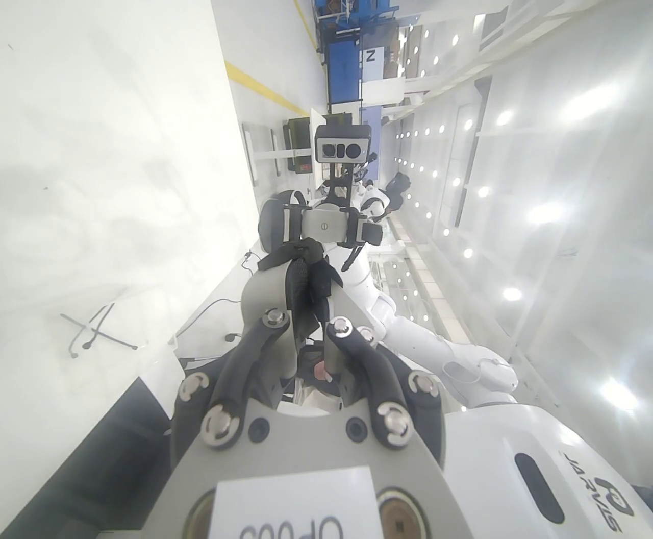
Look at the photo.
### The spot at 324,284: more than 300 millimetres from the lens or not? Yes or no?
No.

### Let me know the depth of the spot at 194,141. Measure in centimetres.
Approx. 40 centimetres.

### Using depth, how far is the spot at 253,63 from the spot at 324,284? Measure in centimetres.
Approx. 279 centimetres.

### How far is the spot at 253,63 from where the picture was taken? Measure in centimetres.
Approx. 209 centimetres.

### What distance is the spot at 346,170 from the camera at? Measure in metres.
Approx. 0.32 metres.

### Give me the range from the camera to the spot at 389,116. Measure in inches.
Approx. 230 inches.

